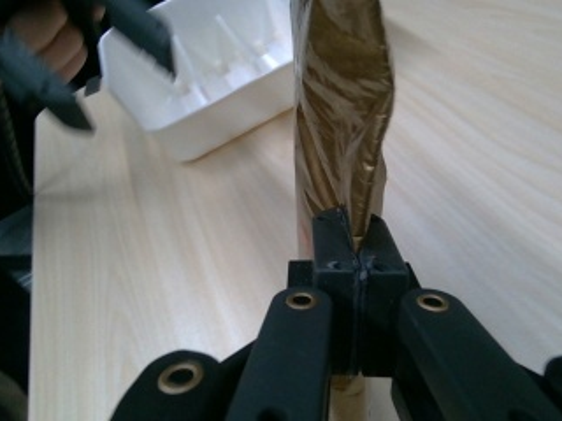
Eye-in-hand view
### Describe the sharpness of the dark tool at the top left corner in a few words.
Blurry and out of focus

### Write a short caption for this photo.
Black gripper holding a shiny brown-gold wrapper

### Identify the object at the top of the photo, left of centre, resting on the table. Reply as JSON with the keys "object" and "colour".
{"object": "plastic tray", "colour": "white"}

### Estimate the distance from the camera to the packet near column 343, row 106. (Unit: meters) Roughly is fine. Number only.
0.09

